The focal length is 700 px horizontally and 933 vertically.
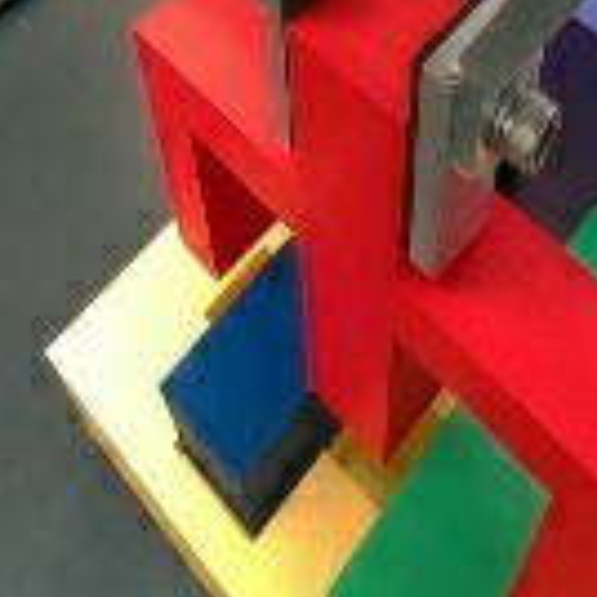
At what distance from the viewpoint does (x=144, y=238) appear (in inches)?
13.85

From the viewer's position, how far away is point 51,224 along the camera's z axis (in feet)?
1.189

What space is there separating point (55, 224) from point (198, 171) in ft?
0.609

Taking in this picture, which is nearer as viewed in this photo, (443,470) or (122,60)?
(443,470)

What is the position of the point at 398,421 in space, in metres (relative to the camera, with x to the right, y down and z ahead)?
(0.027, 0.025, 0.187)

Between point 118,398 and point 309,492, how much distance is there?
0.074m

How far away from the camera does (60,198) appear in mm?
370

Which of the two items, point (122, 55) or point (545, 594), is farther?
point (122, 55)

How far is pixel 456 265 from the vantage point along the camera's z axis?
0.147m

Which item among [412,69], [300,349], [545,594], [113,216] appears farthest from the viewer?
[113,216]

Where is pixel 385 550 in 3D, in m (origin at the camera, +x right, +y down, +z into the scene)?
(0.024, 0.051, 0.187)

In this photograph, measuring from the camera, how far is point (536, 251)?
14.7 cm

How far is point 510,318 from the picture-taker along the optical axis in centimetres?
14.0

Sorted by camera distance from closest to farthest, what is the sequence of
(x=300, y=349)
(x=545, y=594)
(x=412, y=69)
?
1. (x=412, y=69)
2. (x=545, y=594)
3. (x=300, y=349)

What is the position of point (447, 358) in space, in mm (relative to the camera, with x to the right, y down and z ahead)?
(31, 10, 144)

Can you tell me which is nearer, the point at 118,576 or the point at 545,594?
the point at 545,594

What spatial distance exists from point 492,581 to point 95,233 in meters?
0.247

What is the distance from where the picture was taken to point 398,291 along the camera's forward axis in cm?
14.6

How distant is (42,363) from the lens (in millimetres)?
325

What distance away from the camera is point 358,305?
16.3cm

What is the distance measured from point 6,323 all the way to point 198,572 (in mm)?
147

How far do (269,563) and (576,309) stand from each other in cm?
11.8
